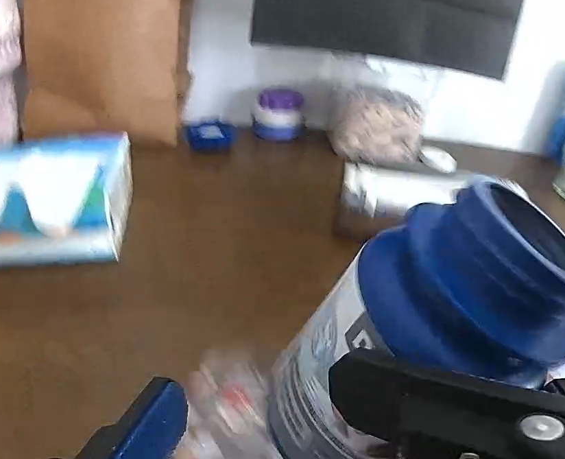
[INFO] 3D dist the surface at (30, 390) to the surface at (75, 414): 3.5 centimeters
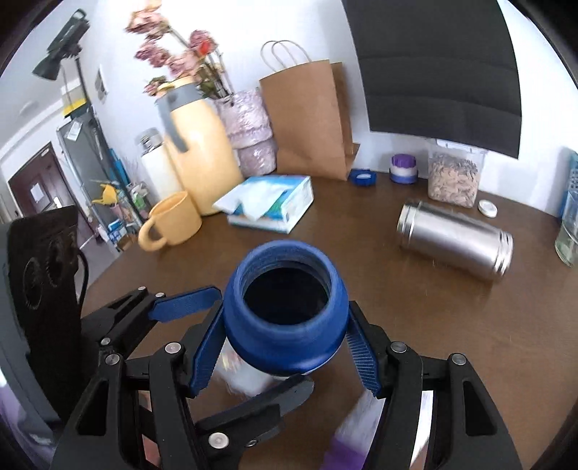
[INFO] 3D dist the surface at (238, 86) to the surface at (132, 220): 170.7 centimeters
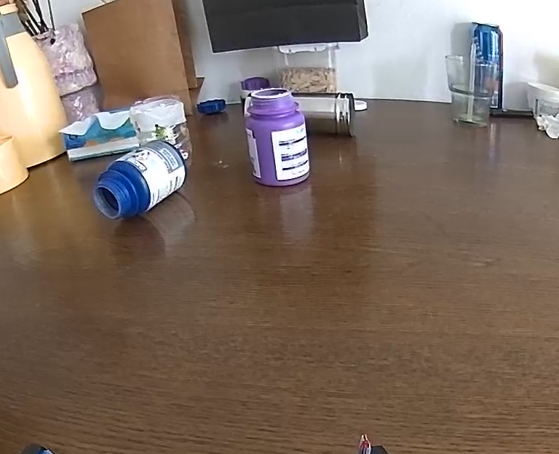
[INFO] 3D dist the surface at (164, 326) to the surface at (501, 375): 22.7 centimeters
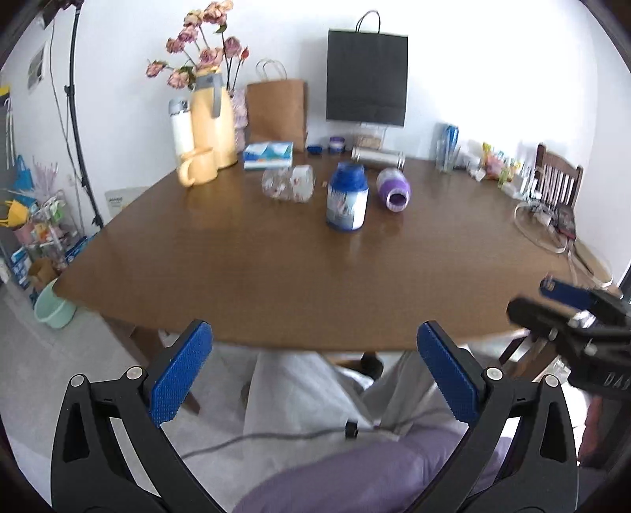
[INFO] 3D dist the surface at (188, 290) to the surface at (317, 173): 45.1 centimeters
